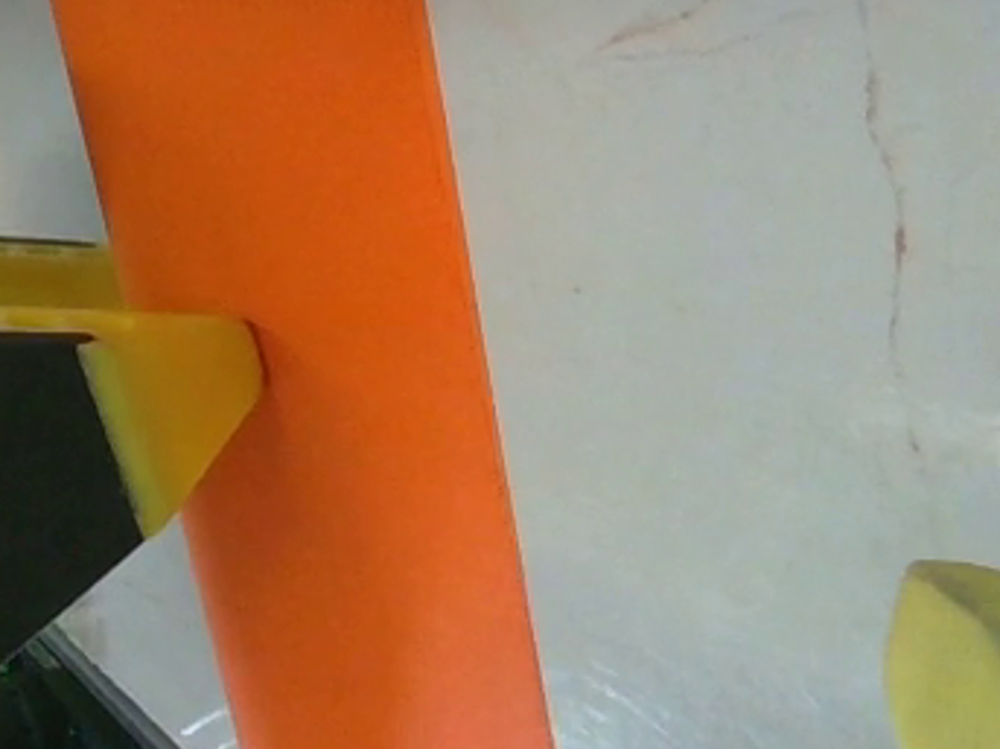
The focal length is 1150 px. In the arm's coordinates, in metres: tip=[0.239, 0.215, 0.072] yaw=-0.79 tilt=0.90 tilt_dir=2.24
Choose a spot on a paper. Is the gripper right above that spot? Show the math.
Paper: pixel (293, 240)
Going straight down, the gripper lands at: (858, 384)
Error right in the image ≈ -0.106 m
Error up in the image ≈ -0.016 m (as if seen from straight overhead; perspective puts the point's pixel above the landing spot)
Image right, in the arm's axes = (cos(yaw), sin(yaw)) = (cos(-0.79), sin(-0.79)) = (0.704, -0.710)
Image up, in the arm's axes = (-sin(yaw), cos(yaw)) = (0.710, 0.704)
Move = error right × image right + error up × image up = -0.106 × (0.704, -0.710) + (-0.016) × (0.710, 0.704) = (-0.086, 0.064) m
New position = tip + move = (0.239, 0.215) + (-0.086, 0.064) = (0.153, 0.279) m
Length of the move = √((-0.086)² + 0.064²) = 0.107 m
Lined up (within 0.02 m)? 0.107 ≥ 0.02, so no
